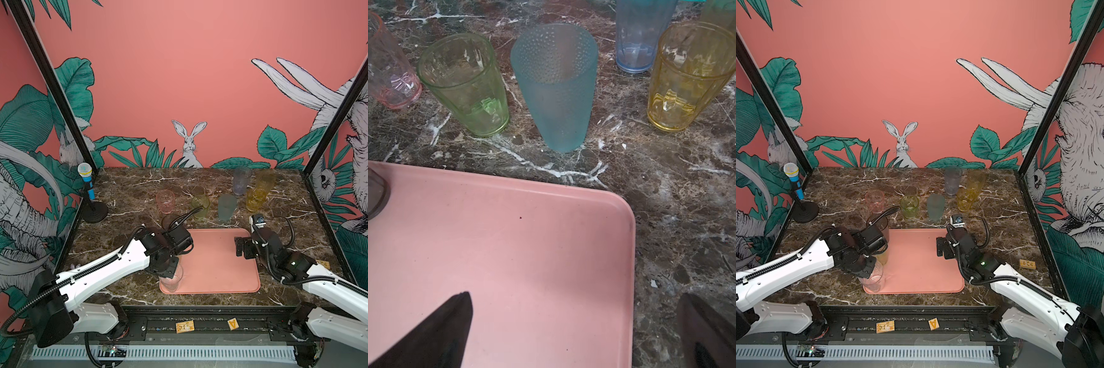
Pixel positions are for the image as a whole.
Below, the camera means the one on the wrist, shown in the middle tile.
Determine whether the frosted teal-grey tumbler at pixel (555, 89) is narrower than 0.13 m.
yes
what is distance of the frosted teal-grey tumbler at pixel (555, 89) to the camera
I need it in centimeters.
18.5 cm
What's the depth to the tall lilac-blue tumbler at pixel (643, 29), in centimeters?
27.9 cm
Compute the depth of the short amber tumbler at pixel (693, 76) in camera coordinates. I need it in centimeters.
20.6 cm
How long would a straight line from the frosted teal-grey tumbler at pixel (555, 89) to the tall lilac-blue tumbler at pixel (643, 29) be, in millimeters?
181 mm
